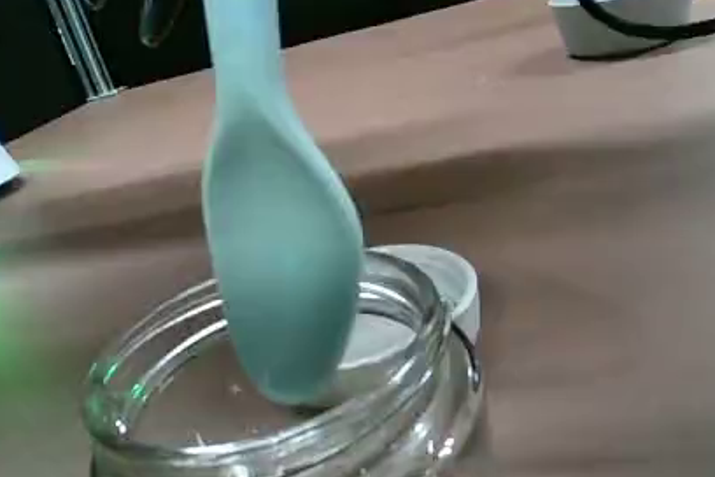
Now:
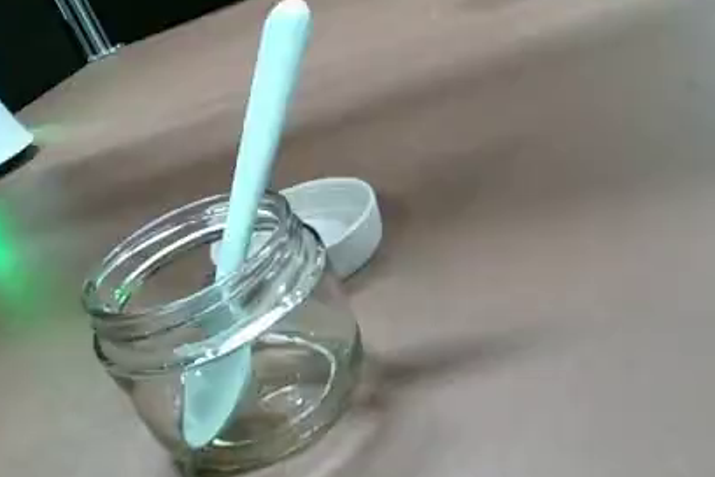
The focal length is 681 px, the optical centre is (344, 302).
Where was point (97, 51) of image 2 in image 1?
[98, 91]
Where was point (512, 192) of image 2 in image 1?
[645, 285]
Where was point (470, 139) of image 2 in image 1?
[564, 214]
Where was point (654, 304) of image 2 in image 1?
out of view
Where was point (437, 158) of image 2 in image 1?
[524, 233]
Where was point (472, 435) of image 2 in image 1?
out of view
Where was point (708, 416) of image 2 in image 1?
out of view
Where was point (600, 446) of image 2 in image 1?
out of view
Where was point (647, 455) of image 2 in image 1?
out of view
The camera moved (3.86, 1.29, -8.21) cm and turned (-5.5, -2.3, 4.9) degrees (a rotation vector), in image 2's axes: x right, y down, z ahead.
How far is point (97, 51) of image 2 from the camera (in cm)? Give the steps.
Same point in image 1: (98, 91)
Lens distortion: small
With the camera's turn undone = (98, 91) rotated by (5.5, 2.3, -4.9) degrees = (101, 42)
Disparity in y = 42 - 51 = -9 px, too small to triangulate
Estimated depth ≈ 138.7 cm
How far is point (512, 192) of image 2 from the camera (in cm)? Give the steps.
Same point in image 1: (645, 285)
Lens distortion: small
With the camera's turn undone = (645, 285) rotated by (5.5, 2.3, -4.9) degrees = (676, 191)
Disparity in x = 676 - 512 = 164 px
Pixels from centre = 676 - 344 = 332 px
Depth = (focal length · move right - pixels from centre · move ahead) / disparity = (681 · 3.86 - 332 · (-8.21)) / 164 = (2628.66 - (-2725.72)) / 164 = 5354.38 / 164 = 32.6 cm
